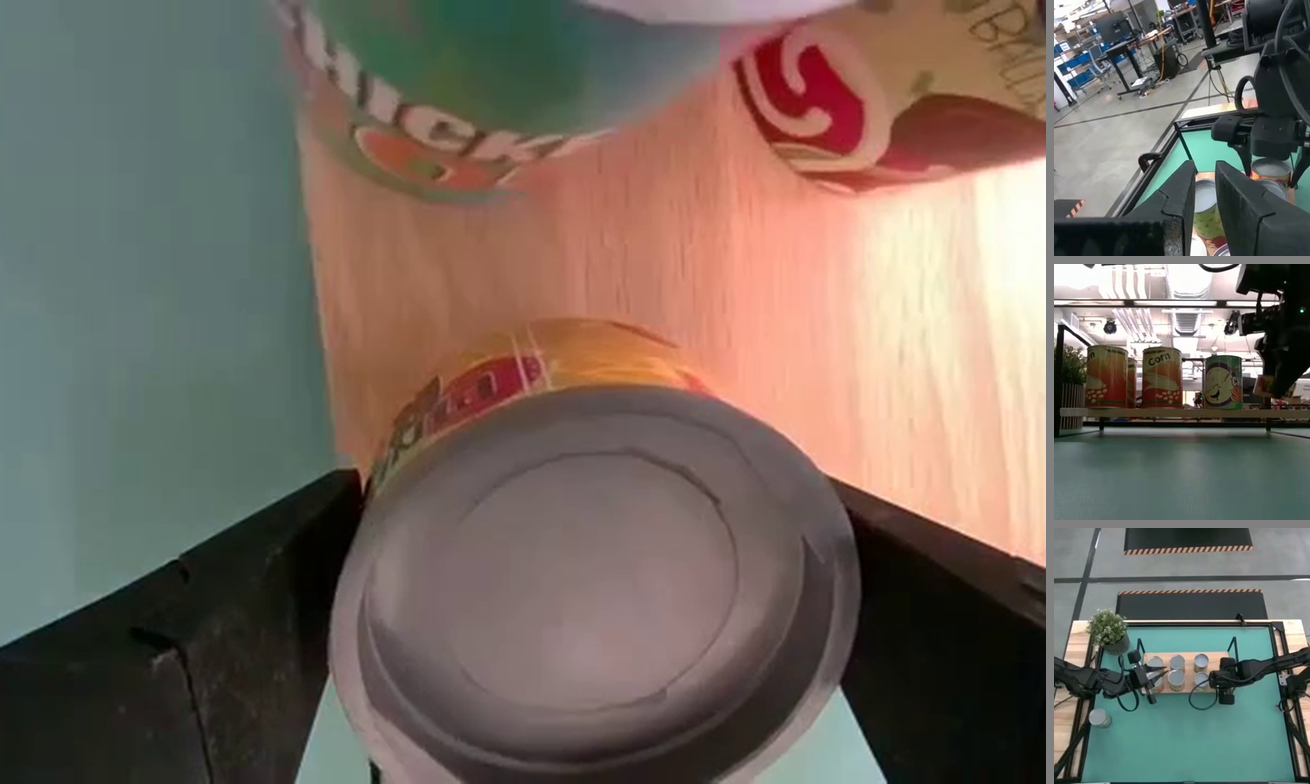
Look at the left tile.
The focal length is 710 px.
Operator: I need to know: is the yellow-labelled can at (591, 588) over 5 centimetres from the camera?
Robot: yep
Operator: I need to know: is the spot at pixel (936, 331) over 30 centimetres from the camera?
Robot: nope
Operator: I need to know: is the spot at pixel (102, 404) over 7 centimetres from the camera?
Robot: yep
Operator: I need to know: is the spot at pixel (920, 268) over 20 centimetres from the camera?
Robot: nope
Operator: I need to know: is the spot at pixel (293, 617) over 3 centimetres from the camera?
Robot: yep
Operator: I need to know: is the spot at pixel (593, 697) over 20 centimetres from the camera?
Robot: nope
